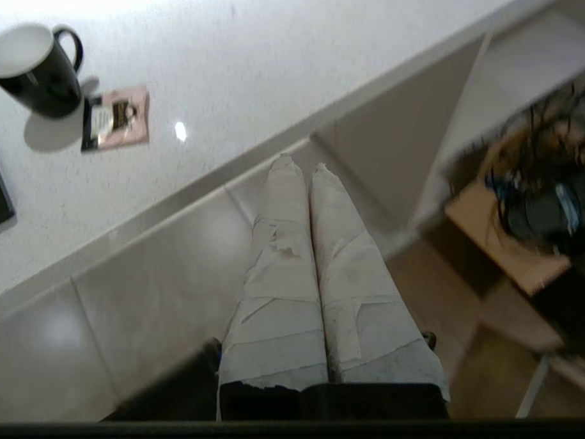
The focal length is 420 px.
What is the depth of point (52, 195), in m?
0.485
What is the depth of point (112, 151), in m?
0.510
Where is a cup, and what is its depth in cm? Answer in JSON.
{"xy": [26, 62], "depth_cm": 48.8}
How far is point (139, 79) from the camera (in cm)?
55.4
